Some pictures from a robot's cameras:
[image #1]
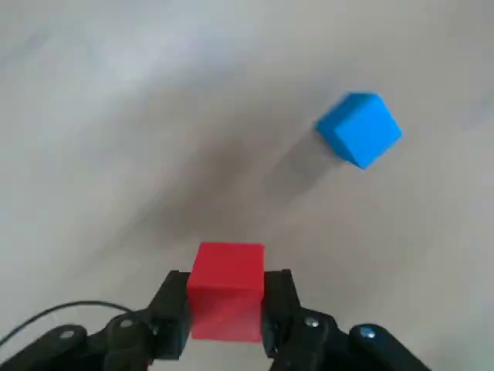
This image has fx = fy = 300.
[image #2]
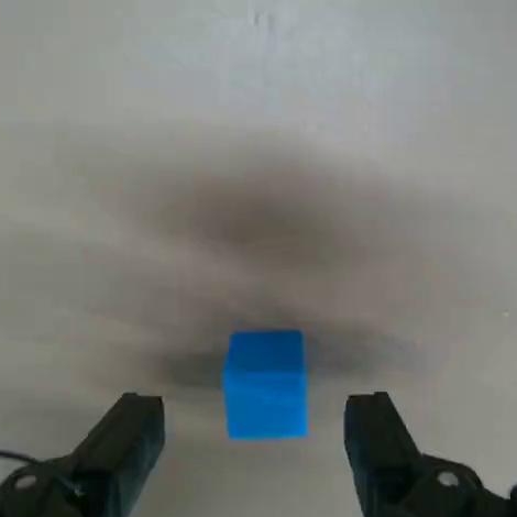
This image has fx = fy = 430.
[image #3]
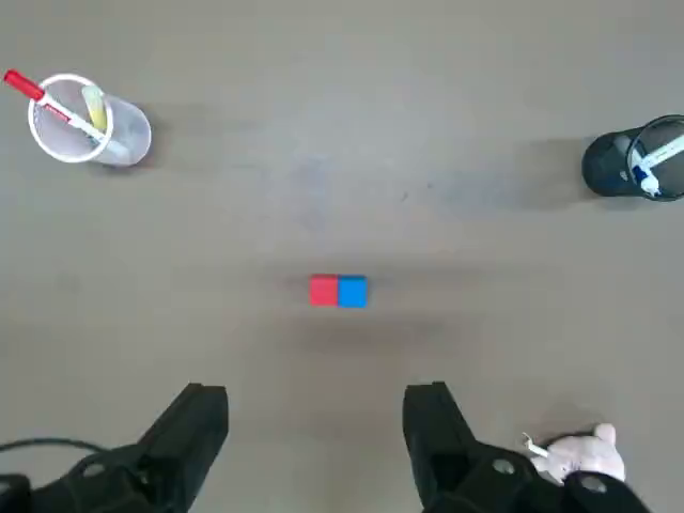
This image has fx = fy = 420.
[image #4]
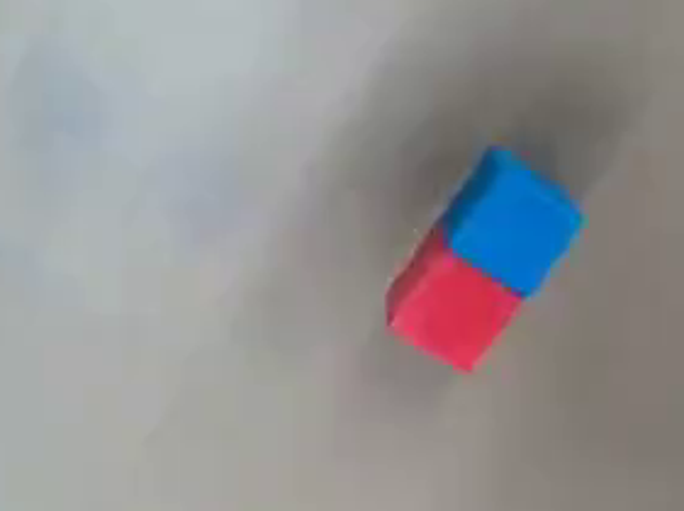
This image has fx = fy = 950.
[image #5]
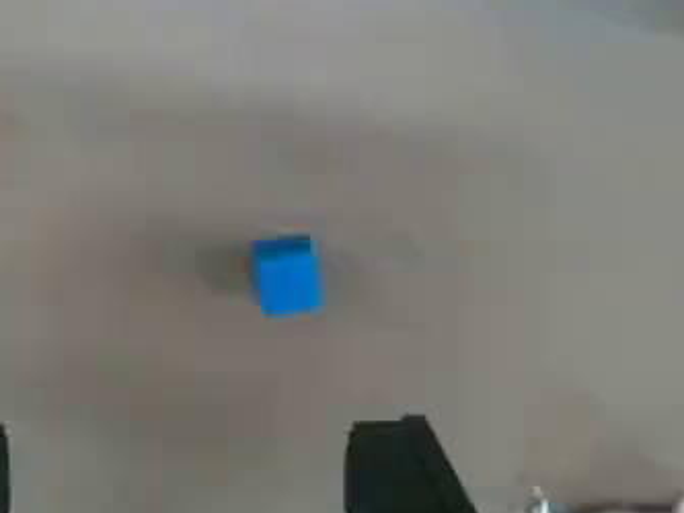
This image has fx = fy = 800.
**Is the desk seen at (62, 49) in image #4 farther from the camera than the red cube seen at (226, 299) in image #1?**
Yes.

